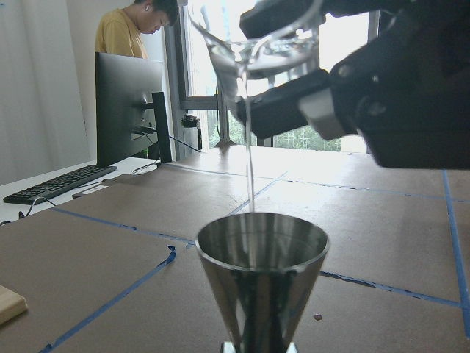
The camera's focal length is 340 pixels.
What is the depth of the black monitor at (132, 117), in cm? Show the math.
Real span ≈ 31.2 cm
Edges: (131, 57), (133, 154)
Apparent span = √((133 - 131)² + (154 - 57)²) = 97 px
Depth = focal length · real span / apparent span = 340 · 31.2 / 97 = 109.4 cm
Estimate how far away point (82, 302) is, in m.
0.443
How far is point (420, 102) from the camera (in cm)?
11.6
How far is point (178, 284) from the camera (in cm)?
47.5
